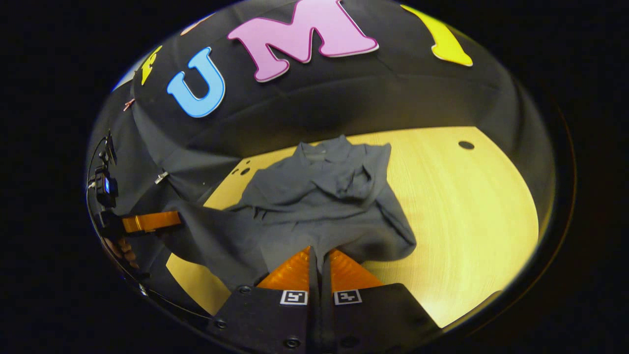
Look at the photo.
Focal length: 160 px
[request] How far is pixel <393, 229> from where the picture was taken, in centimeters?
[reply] approx. 22.2 centimeters
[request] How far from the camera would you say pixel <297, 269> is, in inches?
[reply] approx. 4.0 inches
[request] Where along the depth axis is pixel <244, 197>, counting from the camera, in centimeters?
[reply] approx. 37.1 centimeters
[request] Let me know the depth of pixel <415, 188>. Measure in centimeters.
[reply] approx. 27.4 centimeters
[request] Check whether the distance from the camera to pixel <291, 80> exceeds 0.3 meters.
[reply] yes
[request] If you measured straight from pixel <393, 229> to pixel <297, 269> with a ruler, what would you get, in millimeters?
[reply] approx. 185 millimeters
